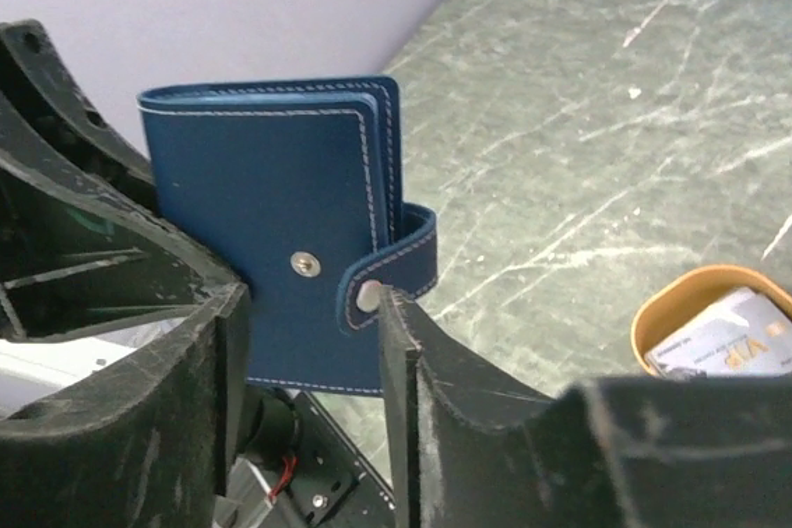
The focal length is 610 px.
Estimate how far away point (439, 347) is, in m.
0.101
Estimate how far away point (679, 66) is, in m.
0.579
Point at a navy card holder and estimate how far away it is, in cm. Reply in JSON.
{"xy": [275, 152], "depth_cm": 17.1}
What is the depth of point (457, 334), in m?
0.560
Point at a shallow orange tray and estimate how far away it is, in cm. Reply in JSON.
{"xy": [686, 296], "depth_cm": 44.5}
